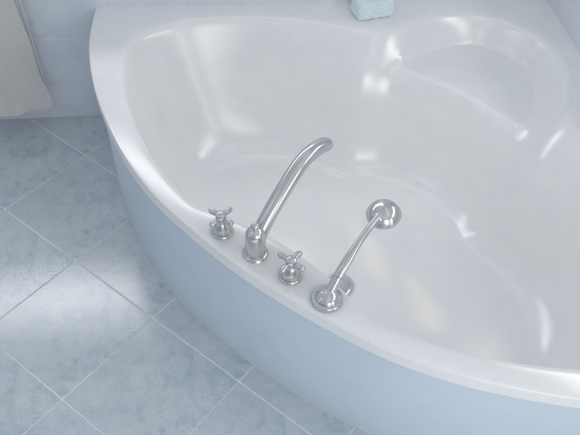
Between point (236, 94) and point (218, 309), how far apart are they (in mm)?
853

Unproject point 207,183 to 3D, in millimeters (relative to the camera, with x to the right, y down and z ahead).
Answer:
(-279, -114, 2411)

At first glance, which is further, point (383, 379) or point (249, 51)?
point (249, 51)

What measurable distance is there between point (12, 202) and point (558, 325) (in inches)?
69.6

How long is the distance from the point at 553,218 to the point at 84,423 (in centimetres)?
144

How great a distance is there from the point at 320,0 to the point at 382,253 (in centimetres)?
88

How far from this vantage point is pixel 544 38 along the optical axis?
2.33 meters

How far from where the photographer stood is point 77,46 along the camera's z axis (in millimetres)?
2433

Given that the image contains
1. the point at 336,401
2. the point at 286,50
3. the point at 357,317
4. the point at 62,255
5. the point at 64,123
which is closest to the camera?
the point at 357,317

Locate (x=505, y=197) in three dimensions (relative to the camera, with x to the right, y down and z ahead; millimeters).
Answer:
(676, -64, 2184)

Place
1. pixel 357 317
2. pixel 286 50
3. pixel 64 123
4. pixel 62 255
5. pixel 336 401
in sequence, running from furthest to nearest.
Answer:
pixel 64 123 > pixel 286 50 > pixel 62 255 > pixel 336 401 > pixel 357 317

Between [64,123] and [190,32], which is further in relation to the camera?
[64,123]

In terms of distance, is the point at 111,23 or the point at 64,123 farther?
the point at 64,123

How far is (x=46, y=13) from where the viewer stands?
233 cm

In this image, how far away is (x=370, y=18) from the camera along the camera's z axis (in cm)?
235

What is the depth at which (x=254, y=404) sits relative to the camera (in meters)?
1.91

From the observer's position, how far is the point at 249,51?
2384mm

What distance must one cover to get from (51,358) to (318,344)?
2.62 ft

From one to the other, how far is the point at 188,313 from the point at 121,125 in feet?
1.89

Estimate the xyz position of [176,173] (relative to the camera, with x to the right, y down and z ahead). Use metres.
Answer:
(-0.37, -0.14, 2.30)

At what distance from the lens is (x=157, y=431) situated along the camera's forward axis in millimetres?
1851

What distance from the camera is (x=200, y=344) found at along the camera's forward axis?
203 cm

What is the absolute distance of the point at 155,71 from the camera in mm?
2303
